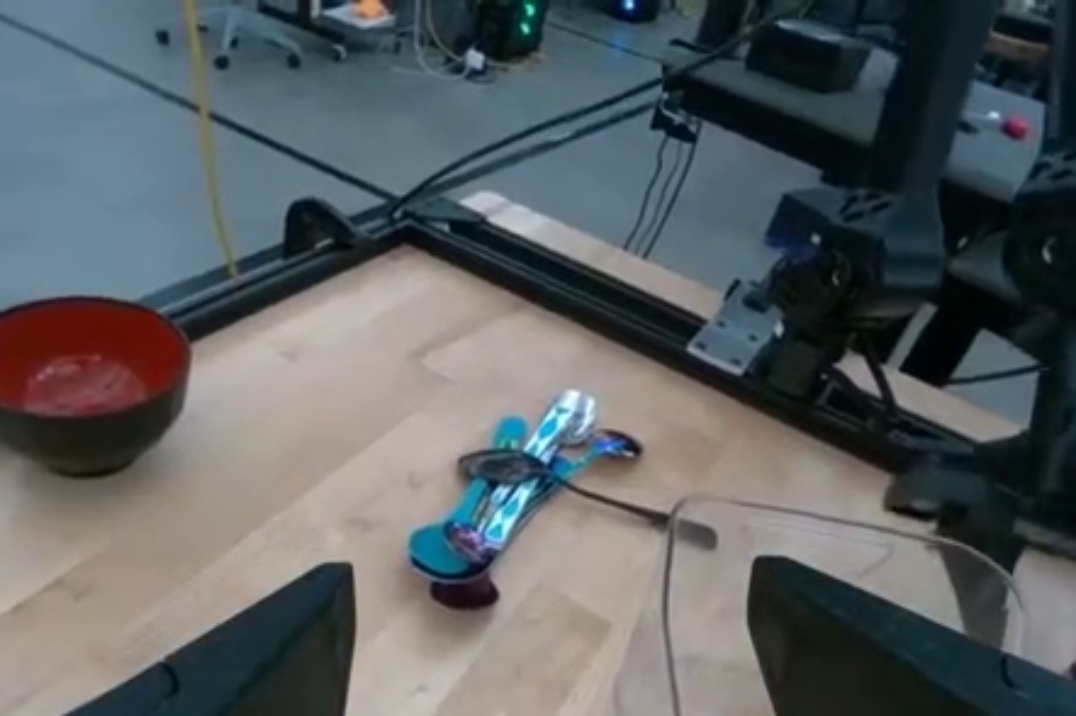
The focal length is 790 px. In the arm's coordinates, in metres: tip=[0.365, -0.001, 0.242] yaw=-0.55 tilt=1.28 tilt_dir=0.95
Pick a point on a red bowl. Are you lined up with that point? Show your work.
Red bowl: pixel (74, 364)
Going straight down, the gripper lands: below the image
Gap right in the image ≈ -0.196 m
Gap up in the image ≈ 0.312 m
Image right, in the arm's axes = (cos(yaw), sin(yaw)) = (cos(-0.55), sin(-0.55)) = (0.853, -0.523)
Image up, in the arm's axes = (-sin(yaw), cos(yaw)) = (0.523, 0.853)
Move = gap right · image right + gap up · image up = -0.196 · (0.853, -0.523) + 0.312 · (0.523, 0.853) = (-0.004, 0.369) m
New position = tip + move = (0.365, -0.001) + (-0.004, 0.369) = (0.361, 0.368) m
Length of the move = √((-0.004)² + 0.369²) = 0.369 m
Lined up (within 0.02 m)? 0.369 ≥ 0.02, so no
